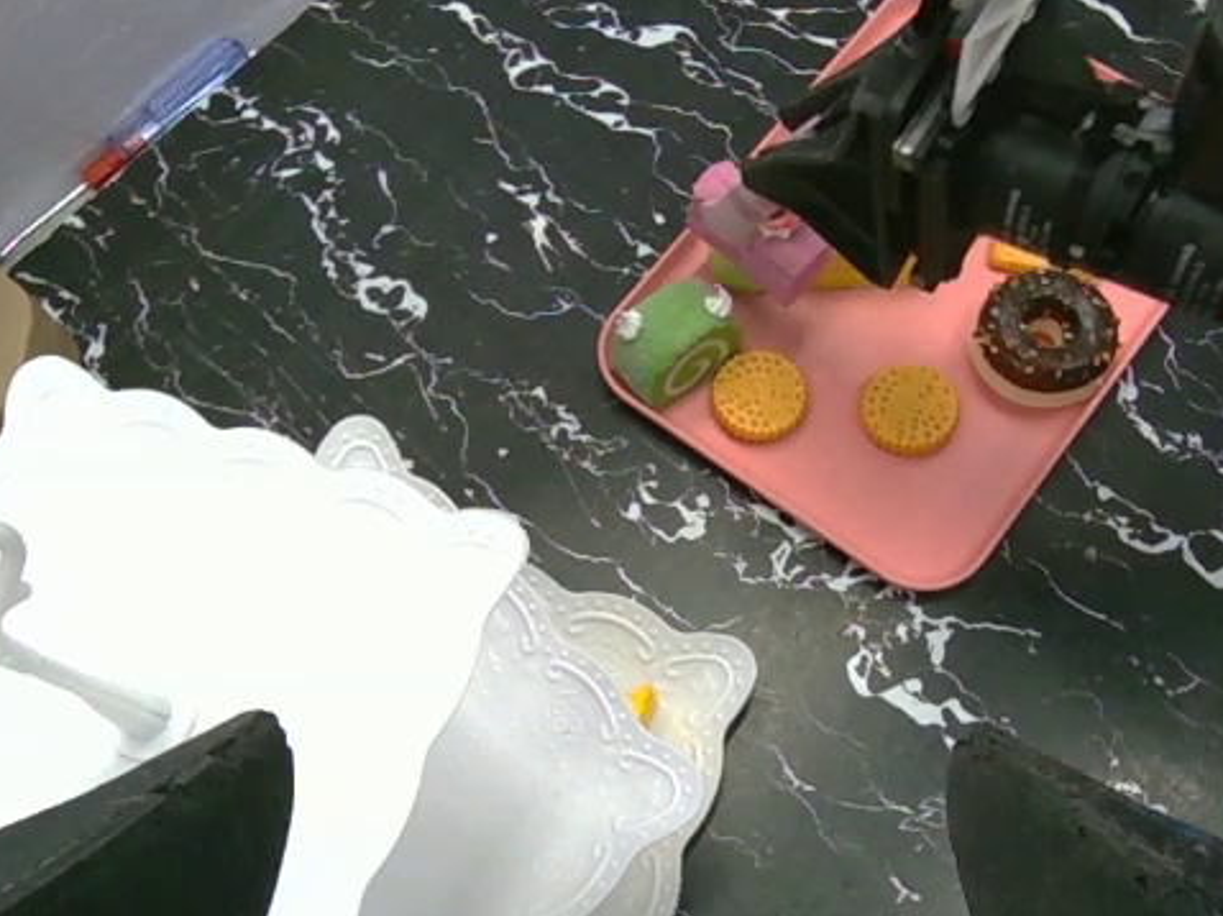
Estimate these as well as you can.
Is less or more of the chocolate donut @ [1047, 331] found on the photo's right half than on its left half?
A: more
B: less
A
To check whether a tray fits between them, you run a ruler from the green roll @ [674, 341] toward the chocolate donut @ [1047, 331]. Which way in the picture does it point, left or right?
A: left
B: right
B
